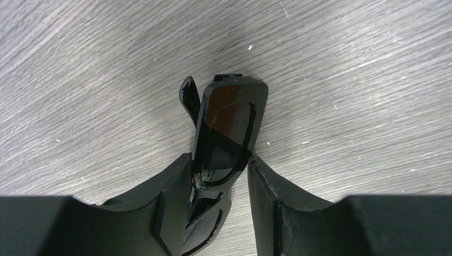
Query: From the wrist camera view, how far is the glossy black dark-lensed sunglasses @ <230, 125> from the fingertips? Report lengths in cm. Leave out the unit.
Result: 3.7
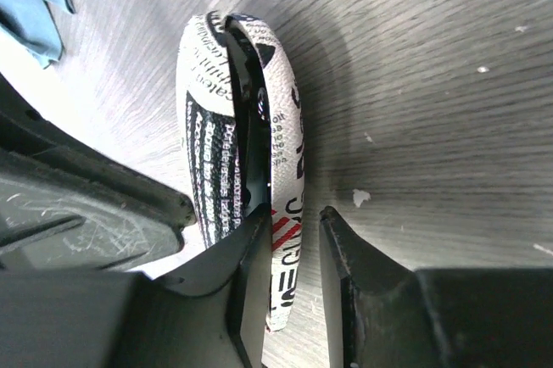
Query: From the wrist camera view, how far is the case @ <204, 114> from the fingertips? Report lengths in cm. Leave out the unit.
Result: 6.1
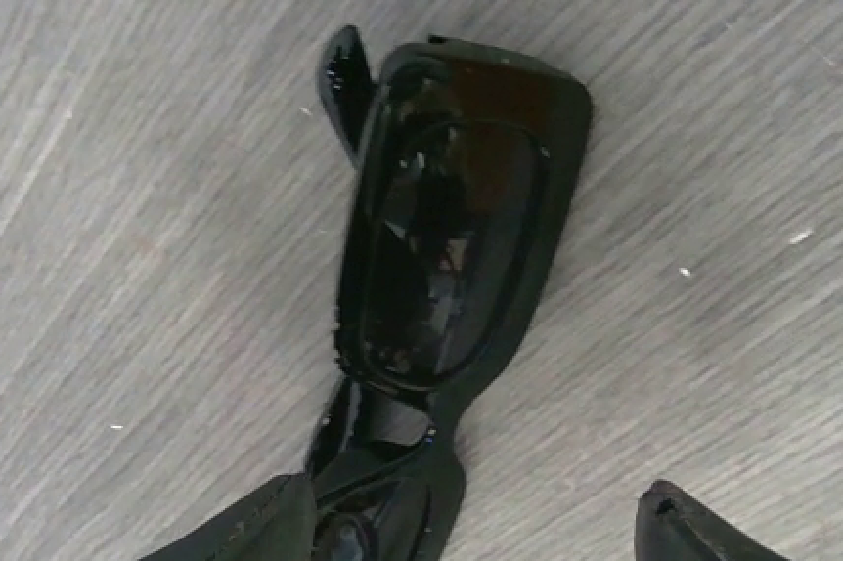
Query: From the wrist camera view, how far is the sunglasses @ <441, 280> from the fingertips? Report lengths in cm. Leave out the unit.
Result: 3.9
